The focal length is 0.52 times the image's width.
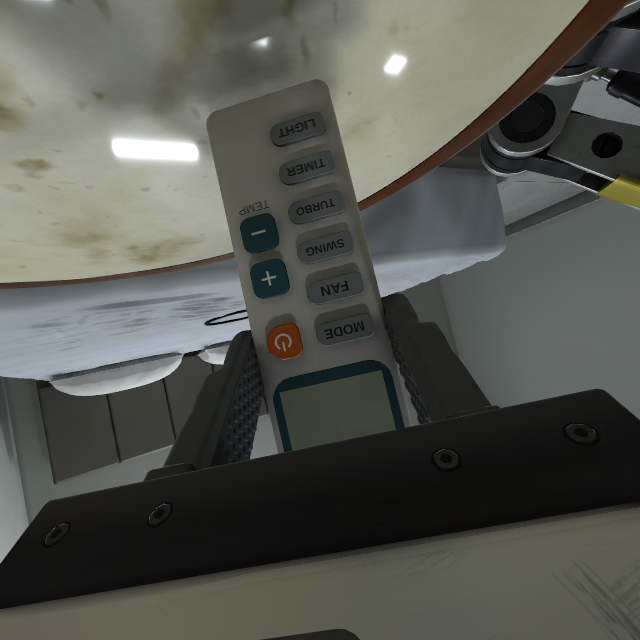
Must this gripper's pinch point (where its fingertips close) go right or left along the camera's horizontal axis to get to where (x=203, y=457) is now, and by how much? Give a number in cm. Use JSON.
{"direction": "left", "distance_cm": 3.1}

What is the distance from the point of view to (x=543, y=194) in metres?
2.333

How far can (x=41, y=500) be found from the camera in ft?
6.631

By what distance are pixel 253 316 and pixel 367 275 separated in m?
0.050

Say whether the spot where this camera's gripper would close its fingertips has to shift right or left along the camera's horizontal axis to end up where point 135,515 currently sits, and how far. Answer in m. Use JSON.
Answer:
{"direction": "left", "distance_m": 0.034}

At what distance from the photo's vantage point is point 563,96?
47.7 centimetres

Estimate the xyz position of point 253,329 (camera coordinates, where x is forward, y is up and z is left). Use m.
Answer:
(0.142, -0.004, 0.027)

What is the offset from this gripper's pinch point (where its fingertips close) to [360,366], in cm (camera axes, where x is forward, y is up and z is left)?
(-1.7, -1.3, -1.5)

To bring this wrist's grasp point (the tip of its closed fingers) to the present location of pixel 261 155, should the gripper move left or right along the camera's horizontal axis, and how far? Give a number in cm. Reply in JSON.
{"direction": "left", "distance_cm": 2.6}

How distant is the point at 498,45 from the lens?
0.177 m

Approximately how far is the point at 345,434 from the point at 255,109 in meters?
0.140

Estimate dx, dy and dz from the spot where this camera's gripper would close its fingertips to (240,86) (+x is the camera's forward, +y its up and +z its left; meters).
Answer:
(0.012, 0.117, 0.039)

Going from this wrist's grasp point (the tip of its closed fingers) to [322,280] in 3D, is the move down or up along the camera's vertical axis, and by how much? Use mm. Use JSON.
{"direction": "up", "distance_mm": 21}

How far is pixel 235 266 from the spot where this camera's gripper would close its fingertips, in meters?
0.515

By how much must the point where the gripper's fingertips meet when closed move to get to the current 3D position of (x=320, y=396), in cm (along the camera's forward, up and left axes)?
(-1.5, -2.5, 0.1)

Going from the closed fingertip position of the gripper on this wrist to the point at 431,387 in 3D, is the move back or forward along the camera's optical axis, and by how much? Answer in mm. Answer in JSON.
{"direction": "back", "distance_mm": 63}

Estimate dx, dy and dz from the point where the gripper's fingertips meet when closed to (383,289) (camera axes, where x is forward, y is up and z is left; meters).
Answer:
(1.215, 0.127, -0.252)

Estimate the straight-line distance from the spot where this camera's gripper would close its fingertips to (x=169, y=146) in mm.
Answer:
142

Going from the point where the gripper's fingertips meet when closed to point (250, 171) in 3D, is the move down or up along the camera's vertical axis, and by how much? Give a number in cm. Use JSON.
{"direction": "up", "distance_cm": 6.8}

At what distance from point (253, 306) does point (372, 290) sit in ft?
0.161
